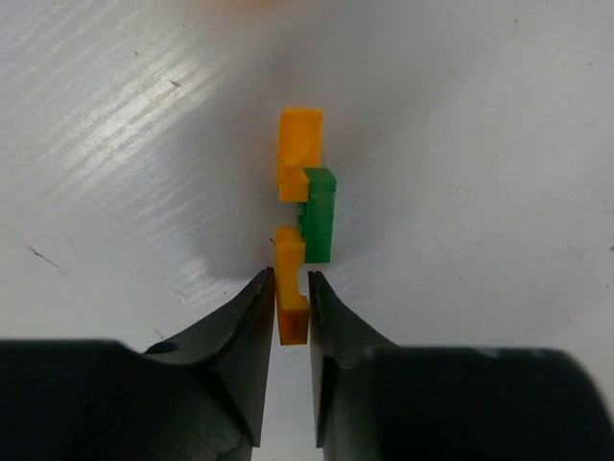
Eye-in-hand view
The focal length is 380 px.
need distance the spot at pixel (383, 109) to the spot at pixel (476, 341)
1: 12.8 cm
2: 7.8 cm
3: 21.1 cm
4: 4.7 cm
1
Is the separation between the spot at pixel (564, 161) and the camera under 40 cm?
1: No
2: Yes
2
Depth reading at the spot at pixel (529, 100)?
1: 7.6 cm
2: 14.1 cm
2
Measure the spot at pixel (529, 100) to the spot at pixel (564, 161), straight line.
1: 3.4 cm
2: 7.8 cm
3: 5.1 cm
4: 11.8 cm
1
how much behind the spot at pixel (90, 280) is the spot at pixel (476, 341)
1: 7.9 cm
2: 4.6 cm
2
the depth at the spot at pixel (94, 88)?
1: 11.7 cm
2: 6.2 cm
1
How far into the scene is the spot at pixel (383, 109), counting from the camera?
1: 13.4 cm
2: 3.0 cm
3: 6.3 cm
1
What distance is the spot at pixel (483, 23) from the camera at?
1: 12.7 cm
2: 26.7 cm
1
